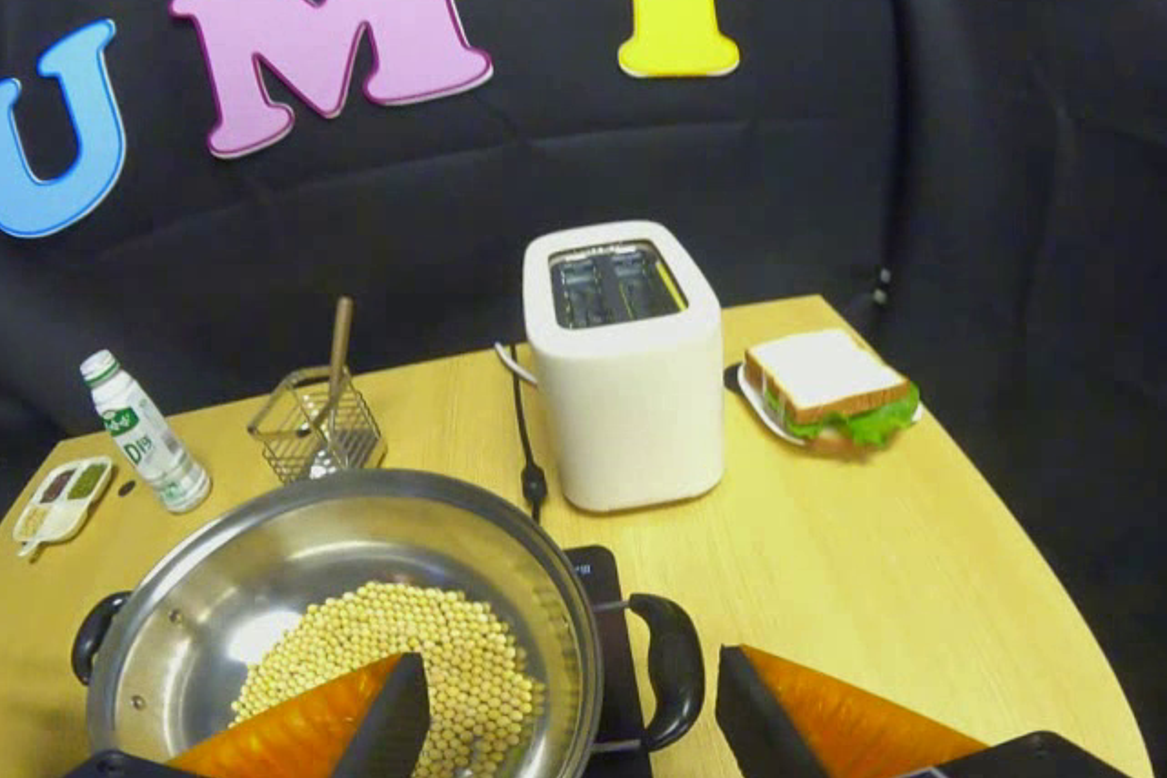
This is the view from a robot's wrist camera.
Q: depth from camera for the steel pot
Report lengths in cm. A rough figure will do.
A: 29 cm
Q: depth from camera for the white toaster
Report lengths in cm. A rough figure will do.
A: 35 cm
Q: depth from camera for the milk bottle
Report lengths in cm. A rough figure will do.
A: 48 cm
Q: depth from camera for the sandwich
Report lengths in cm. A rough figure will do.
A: 43 cm
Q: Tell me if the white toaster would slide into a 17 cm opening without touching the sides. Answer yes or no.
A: yes
